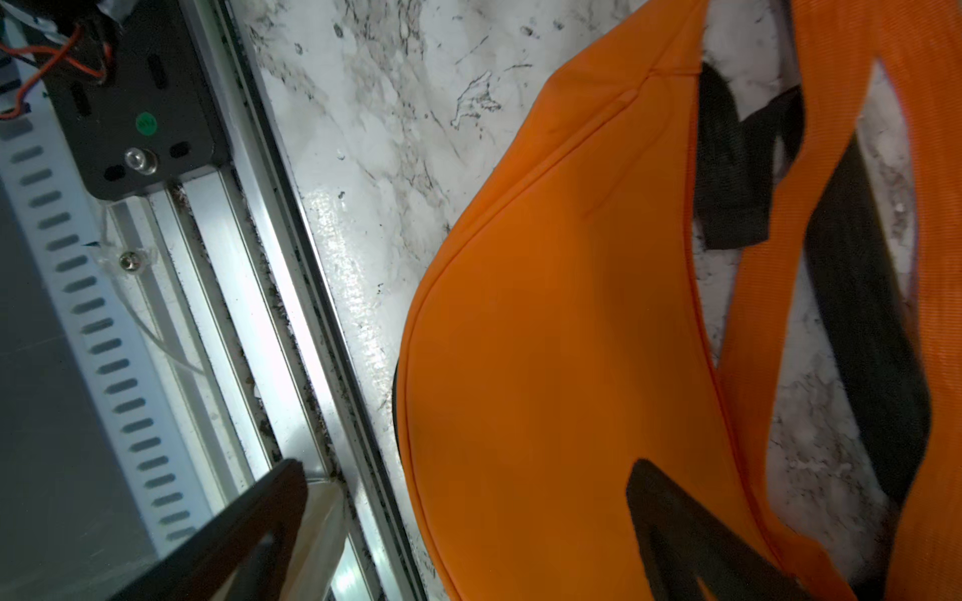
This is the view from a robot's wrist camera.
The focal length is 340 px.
The gripper must shift which way to line up with the orange webbing strap at <833, 28>, left or right? Answer: Right, as far as I can tell.
My hand camera: how far up or down to the orange webbing strap at <833, 28> from my aim? Roughly is fine. Answer: It's 12 centimeters up.
Robot self-check: advance 30 centimeters in gripper direction; still short of the orange webbing strap at <833, 28>? True or false? Answer: False
